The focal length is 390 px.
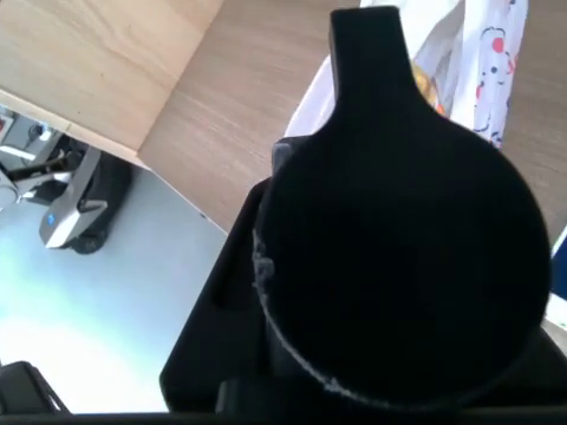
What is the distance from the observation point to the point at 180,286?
59.40 inches

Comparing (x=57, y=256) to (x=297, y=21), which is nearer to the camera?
(x=297, y=21)

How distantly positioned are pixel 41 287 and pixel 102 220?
1.972ft

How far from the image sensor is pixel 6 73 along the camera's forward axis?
493 millimetres

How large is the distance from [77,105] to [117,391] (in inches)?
52.79

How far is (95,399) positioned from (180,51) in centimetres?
152.8

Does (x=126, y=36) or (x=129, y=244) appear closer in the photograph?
(x=126, y=36)

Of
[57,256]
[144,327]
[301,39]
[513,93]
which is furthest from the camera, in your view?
[57,256]

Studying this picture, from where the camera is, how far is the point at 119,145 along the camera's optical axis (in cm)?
63.2

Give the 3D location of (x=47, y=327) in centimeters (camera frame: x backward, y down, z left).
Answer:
(-190.2, 55.2, 112.6)

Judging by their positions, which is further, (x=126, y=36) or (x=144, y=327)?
(x=144, y=327)

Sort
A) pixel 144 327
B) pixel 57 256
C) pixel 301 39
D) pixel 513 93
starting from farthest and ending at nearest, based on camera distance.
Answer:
pixel 57 256 → pixel 144 327 → pixel 301 39 → pixel 513 93

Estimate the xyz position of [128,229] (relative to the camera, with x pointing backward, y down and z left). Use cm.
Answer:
(-176.6, 7.6, 69.1)

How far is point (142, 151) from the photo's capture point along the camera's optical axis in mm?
641

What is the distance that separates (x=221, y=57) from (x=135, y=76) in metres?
0.132

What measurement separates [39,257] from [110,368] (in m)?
0.889

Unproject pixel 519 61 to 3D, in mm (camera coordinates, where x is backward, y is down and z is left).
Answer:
(-351, -143, -223)

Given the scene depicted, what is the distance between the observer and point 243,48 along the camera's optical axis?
1.855 feet

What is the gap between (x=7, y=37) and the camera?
1.556 feet

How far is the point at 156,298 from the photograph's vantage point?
1559mm

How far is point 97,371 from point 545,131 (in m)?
1.794

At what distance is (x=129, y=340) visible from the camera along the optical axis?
1.579 meters

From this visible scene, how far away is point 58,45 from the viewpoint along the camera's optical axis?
509 millimetres
